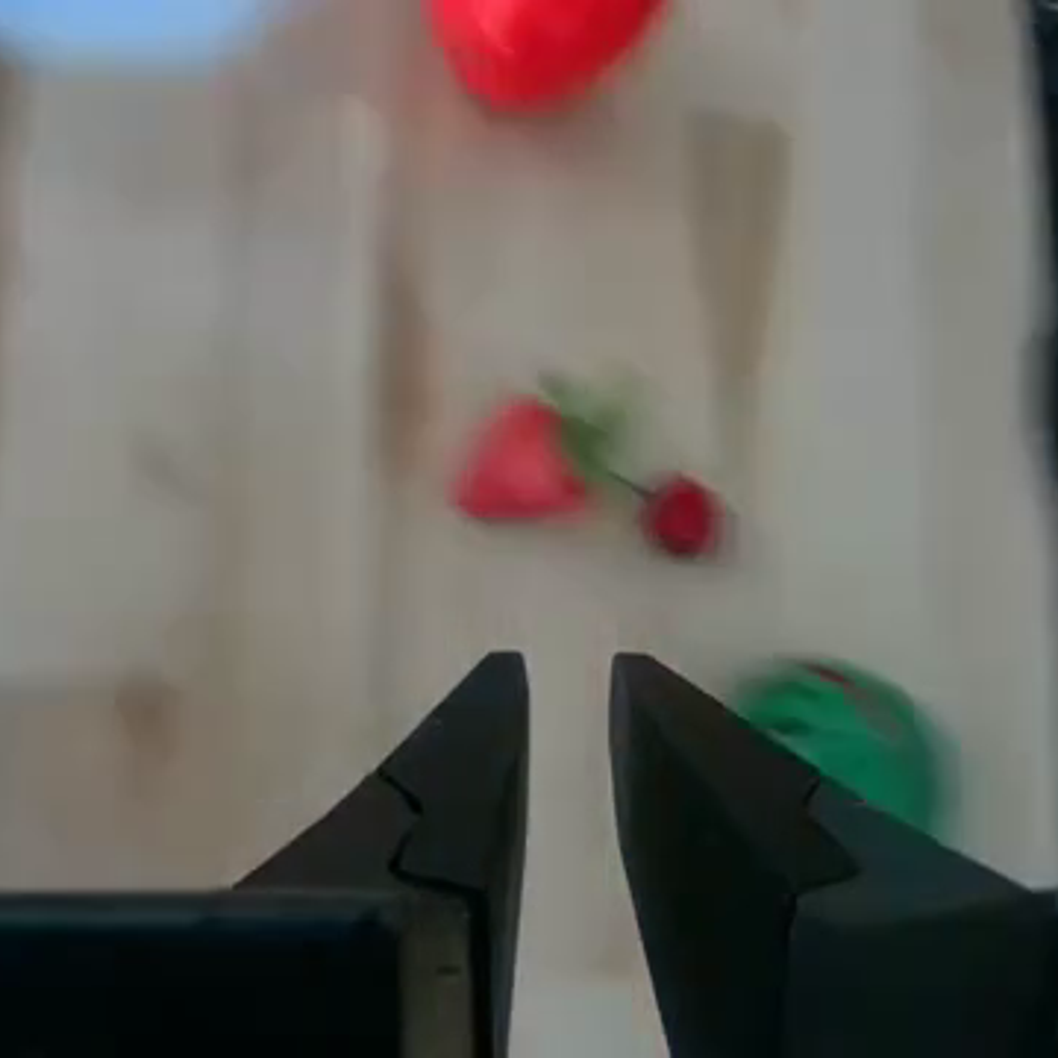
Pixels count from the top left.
Can you tell how far the small red berry at pixel (683, 512) is from the camera?

25.1 centimeters from the camera.

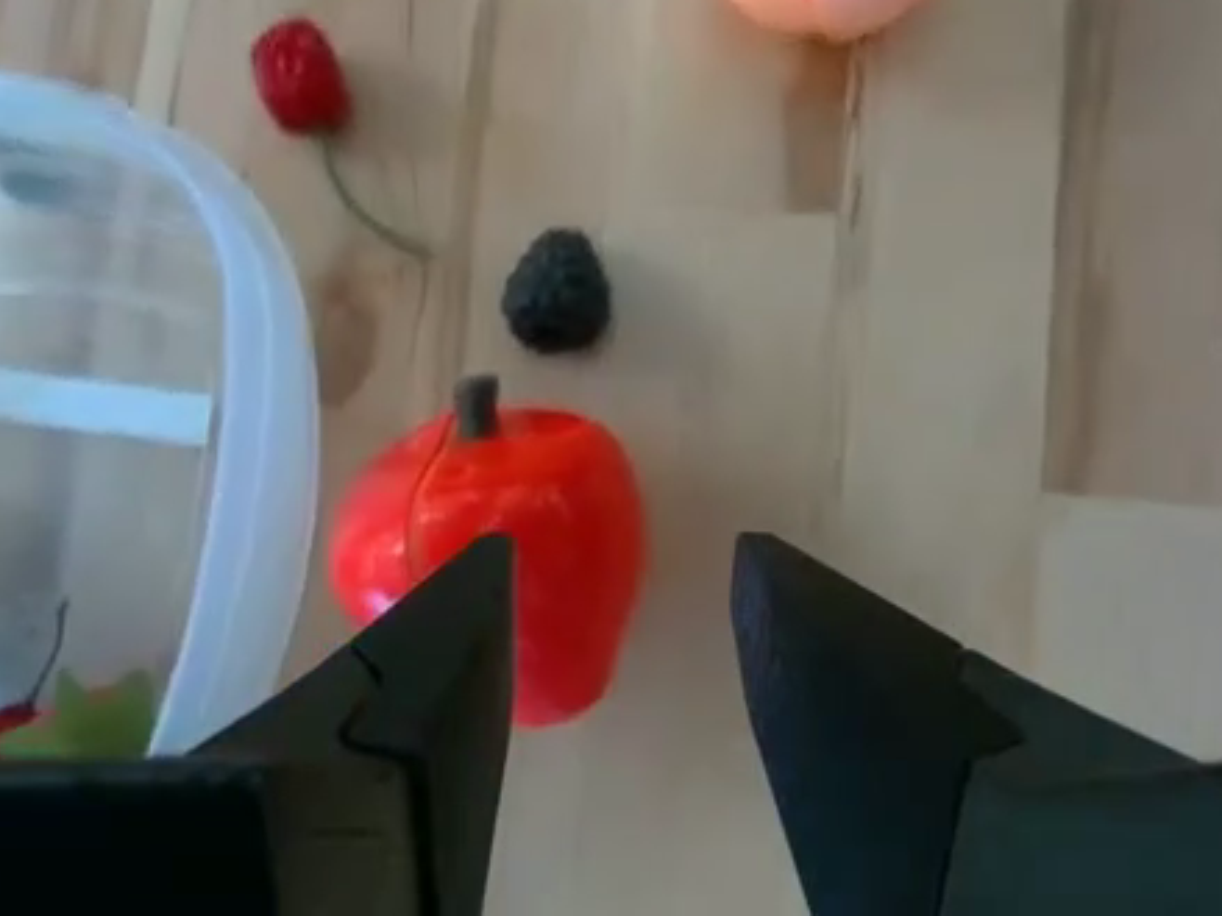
Can you tell how far the blackberry at pixel (555, 293) is from the camera?

18.7 centimeters from the camera.

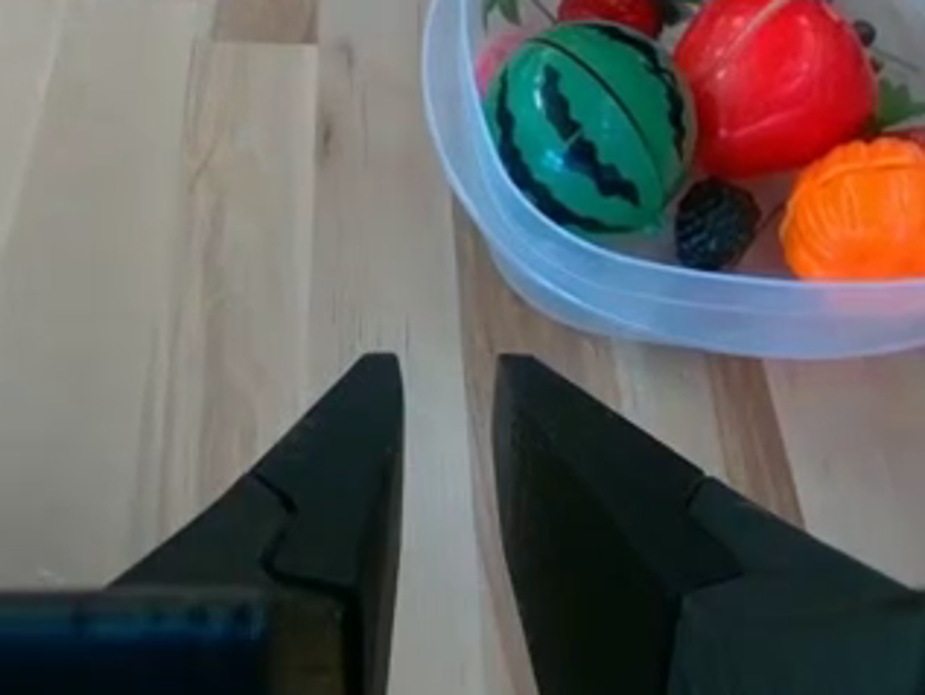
Can you tell how far the green-striped watermelon at pixel (587, 103) is from the camera?

24.0 centimeters from the camera.

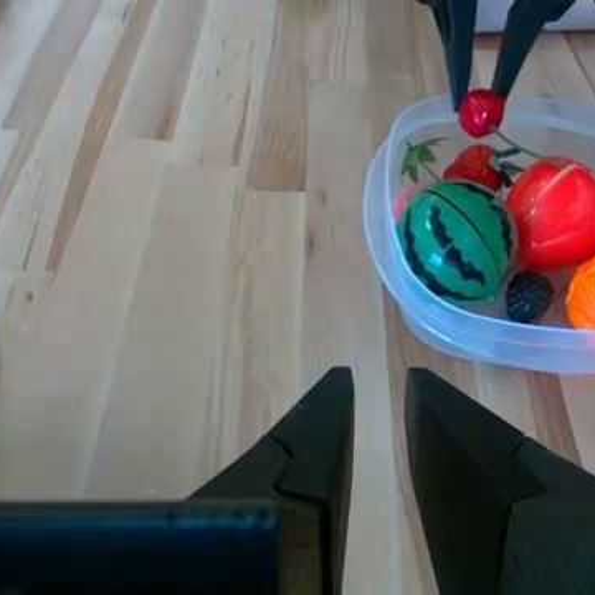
Can you tell how far the red tomato at pixel (561, 204) is from the camera?

25.5 centimeters from the camera.

